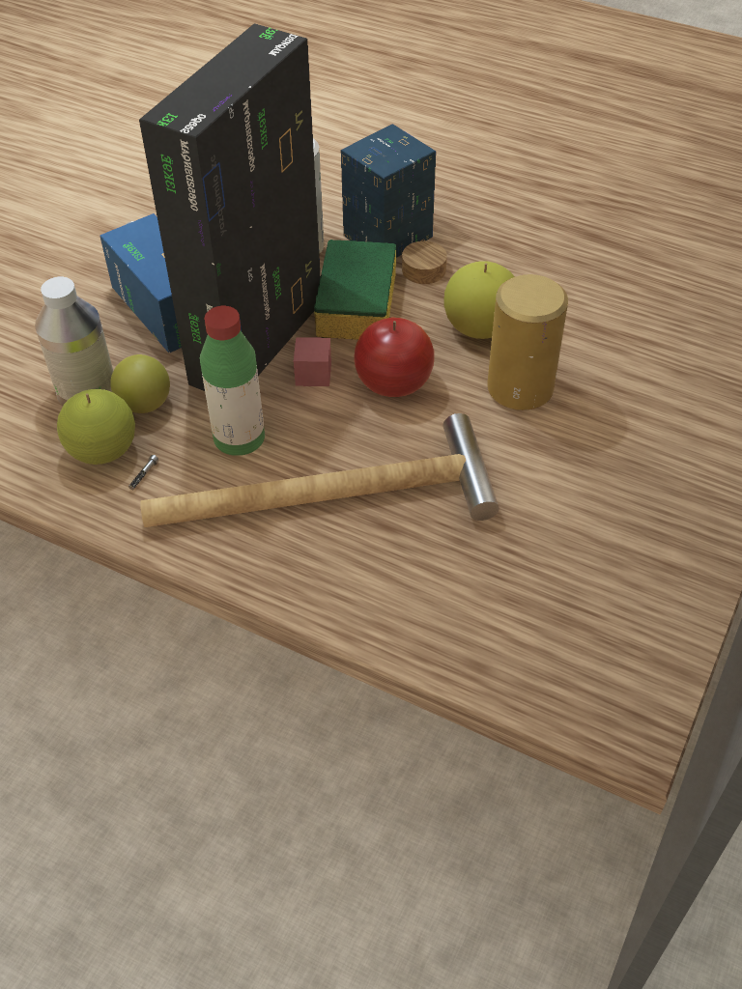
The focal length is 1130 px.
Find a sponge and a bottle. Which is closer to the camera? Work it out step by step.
Sponge: at (354, 288), depth ≈ 117.0 cm
Bottle: at (71, 341), depth ≈ 104.5 cm
Compare the depths: 104.5 < 117.0
Closer to the camera: bottle
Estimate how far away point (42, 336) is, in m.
1.05
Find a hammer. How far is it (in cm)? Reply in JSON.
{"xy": [343, 485], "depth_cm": 102.4}
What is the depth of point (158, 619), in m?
1.71
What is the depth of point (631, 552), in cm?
100.1
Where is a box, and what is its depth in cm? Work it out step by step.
Location: (388, 188)
Edges: (388, 126), (388, 242)
Size in pixels = 242 - 126 = 116 px
Real size ≈ 12.4 cm
Depth = focal length * real size / size in pixels = 1130 * 12.4 / 116 = 120.8 cm
